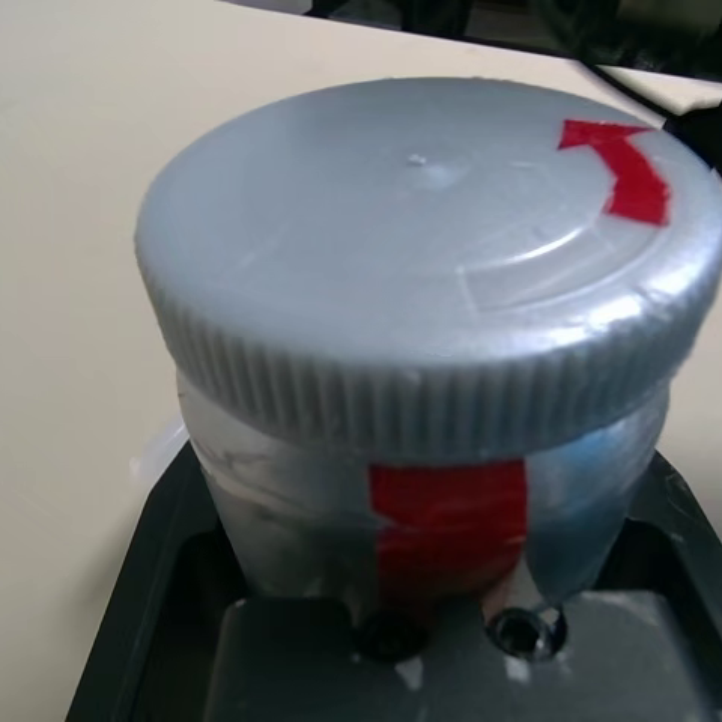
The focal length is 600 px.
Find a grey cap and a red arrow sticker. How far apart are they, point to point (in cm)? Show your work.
Grey cap: at (436, 269), depth ≈ 5.6 cm
Red arrow sticker: at (640, 191), depth ≈ 6.3 cm
Offset in the image plane ≈ 2.5 cm
Depth offset = 6.3 − 5.6 = 0.7 cm
Total distance = √(offset in the image plane² + depth offset²) = √(2.5² + 0.7²) = 2.6 cm
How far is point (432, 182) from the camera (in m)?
0.07
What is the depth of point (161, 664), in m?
0.07
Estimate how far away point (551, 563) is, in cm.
7.0
